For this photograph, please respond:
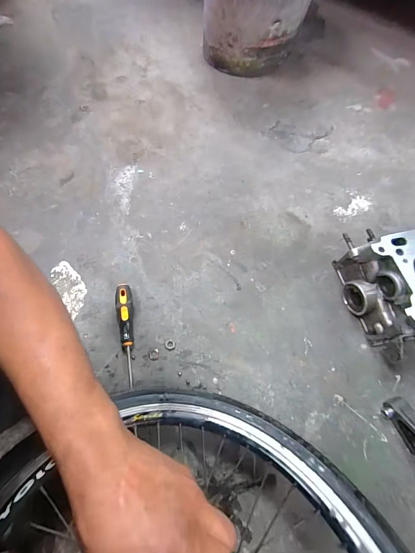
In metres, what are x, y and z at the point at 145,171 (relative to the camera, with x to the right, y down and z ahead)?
(-0.152, -0.253, 0.624)

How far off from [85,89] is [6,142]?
0.872 feet

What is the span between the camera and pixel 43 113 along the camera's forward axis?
0.654 meters

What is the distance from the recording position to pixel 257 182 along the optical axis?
641 millimetres

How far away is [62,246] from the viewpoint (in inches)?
21.38

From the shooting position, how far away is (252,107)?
72.0cm

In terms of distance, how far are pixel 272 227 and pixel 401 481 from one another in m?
0.450

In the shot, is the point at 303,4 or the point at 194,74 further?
the point at 194,74

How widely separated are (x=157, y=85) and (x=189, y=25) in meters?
0.295

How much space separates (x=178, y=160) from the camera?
641 millimetres

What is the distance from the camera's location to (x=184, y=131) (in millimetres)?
669

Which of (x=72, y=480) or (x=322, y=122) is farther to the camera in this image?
(x=322, y=122)

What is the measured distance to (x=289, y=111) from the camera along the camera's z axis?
709 mm

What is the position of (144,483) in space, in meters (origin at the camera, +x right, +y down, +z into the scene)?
(-0.049, 0.149, 0.208)

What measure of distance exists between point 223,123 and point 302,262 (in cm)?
40.7

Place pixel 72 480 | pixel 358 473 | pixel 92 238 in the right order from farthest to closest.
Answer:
pixel 92 238 → pixel 358 473 → pixel 72 480

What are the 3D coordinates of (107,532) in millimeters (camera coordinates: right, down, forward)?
(-68, 164, 184)

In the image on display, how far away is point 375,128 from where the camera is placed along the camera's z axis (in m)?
0.713

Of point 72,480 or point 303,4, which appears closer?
point 72,480

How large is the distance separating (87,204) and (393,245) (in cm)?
57.6

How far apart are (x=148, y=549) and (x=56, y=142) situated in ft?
2.510

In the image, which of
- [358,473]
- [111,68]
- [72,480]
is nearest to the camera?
[72,480]

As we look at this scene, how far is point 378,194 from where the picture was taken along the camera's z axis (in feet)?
2.137
